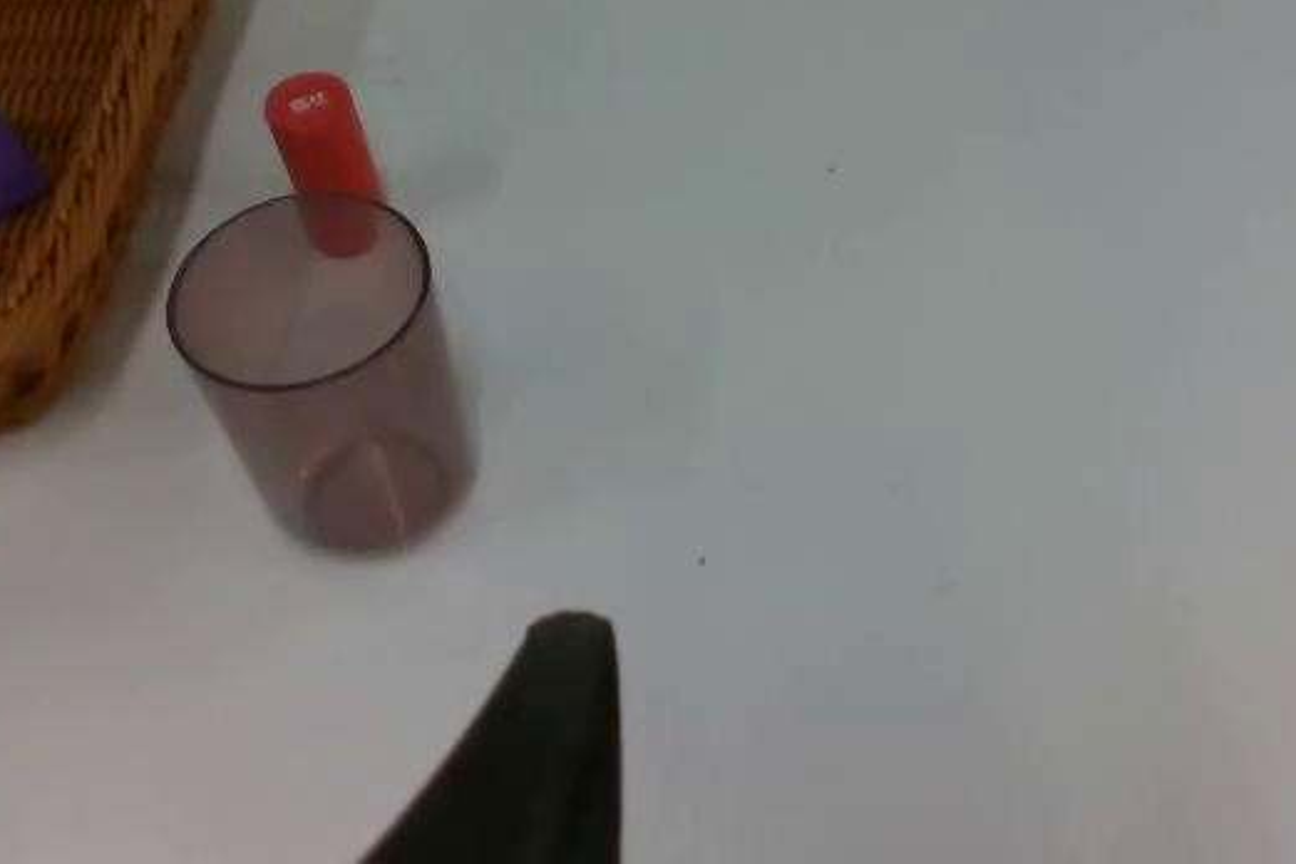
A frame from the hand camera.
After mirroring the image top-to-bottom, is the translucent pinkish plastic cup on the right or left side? Left.
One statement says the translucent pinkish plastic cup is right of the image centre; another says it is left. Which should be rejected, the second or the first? The first.
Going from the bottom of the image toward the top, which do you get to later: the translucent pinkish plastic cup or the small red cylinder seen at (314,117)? The small red cylinder.
